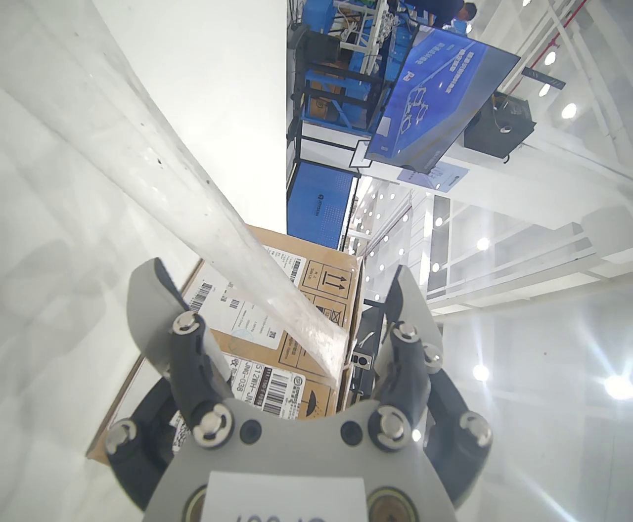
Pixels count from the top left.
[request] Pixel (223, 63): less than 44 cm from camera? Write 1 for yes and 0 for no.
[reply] 1
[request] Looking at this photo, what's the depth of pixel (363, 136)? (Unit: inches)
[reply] The camera is 122.1 in from pixel (363, 136).
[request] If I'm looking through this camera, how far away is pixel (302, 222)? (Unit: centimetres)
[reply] Maybe 360.0 cm.
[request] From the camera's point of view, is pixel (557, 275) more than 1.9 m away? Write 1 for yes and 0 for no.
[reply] 1
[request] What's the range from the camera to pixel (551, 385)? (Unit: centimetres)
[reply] Somewhere near 311.7 cm.
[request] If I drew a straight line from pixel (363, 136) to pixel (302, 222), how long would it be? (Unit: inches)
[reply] Looks like 55.9 in.
